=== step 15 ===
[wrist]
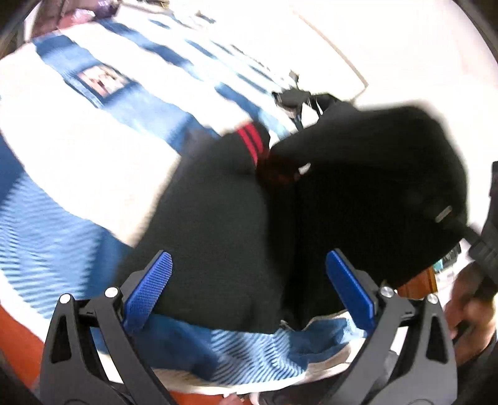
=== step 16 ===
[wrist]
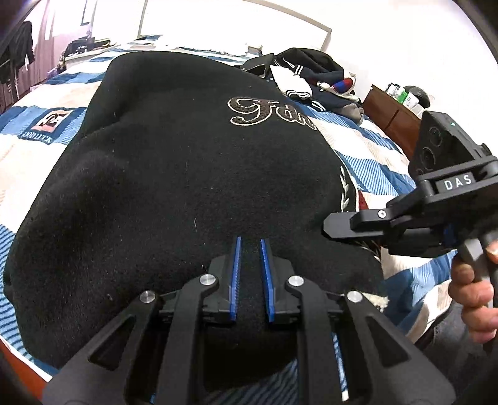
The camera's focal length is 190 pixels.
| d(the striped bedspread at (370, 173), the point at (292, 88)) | 43 centimeters |
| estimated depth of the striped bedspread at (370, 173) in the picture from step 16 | 38 centimeters |
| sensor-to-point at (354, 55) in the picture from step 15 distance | 121 centimeters |
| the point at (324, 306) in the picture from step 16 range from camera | 6 centimeters |
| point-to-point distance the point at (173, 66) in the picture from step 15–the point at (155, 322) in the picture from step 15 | 60 centimeters |
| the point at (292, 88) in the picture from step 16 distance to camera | 60 centimeters |
